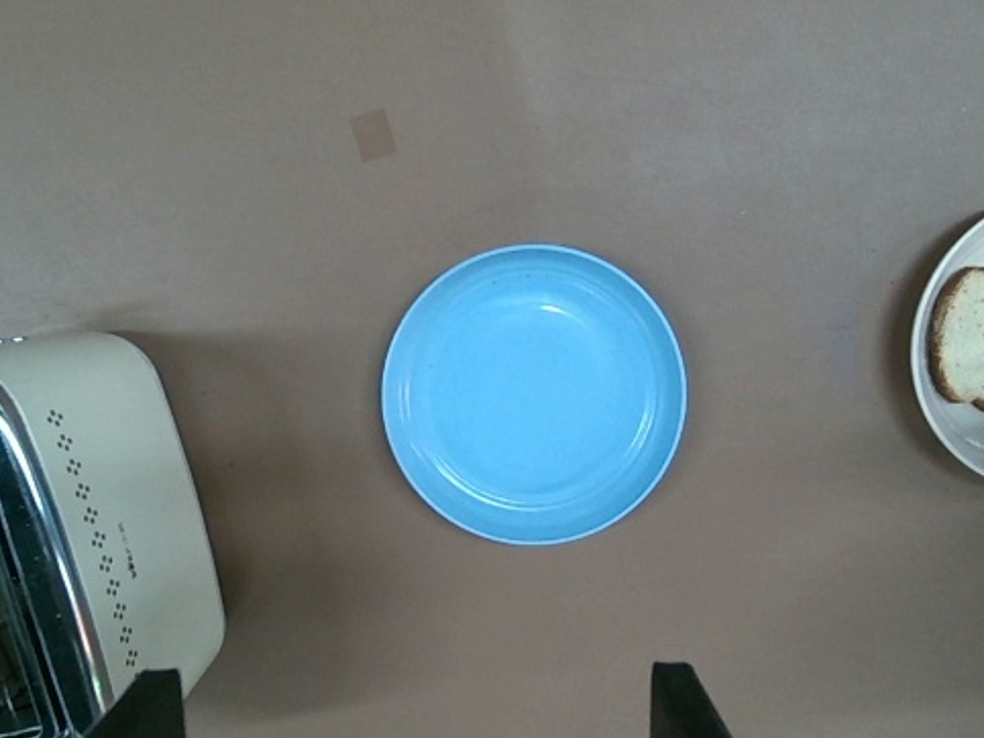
The toaster would end up on which side, right or left, if the picture were turned through 180°?
A) left
B) right
=> B)
Which vertical rule-of-thirds line is the toaster nearer to: left or right?
A) right
B) left
=> B)
